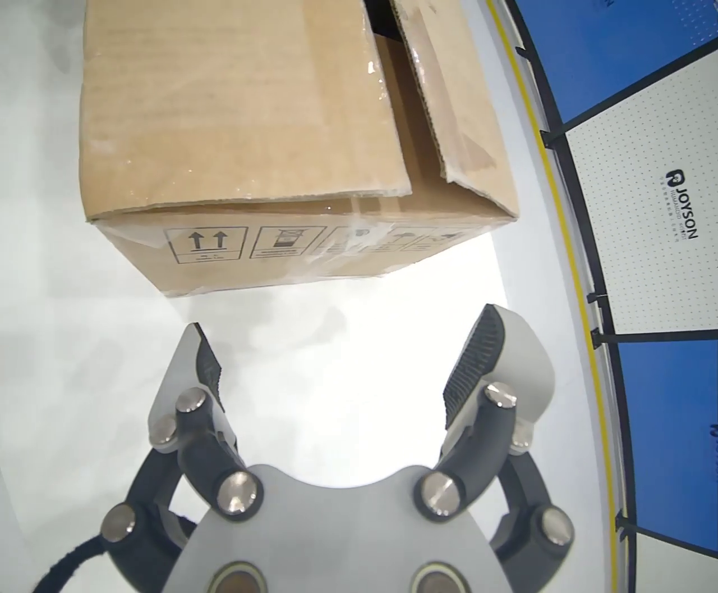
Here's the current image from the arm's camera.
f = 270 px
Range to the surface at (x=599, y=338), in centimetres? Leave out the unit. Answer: 187.3
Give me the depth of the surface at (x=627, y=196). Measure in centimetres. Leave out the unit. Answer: 158.9
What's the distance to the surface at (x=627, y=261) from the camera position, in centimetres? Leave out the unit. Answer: 166.1
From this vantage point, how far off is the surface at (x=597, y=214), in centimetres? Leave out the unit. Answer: 176.0
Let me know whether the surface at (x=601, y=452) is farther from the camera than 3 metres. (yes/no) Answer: no
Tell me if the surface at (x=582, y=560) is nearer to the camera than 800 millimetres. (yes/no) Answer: no
